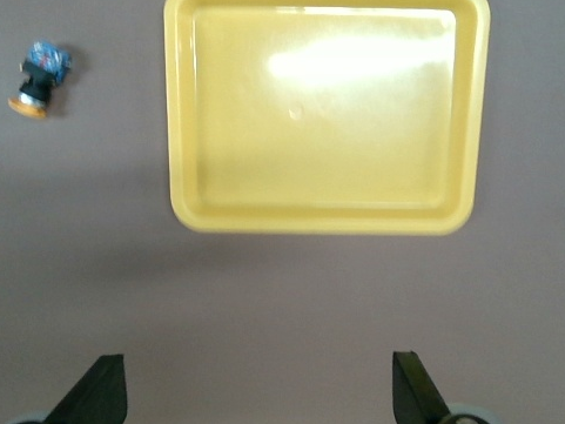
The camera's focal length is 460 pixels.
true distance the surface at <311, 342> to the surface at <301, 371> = 4cm
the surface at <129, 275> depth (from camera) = 55cm
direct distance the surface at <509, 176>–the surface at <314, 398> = 36cm
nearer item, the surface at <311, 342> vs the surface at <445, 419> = The surface at <445, 419>
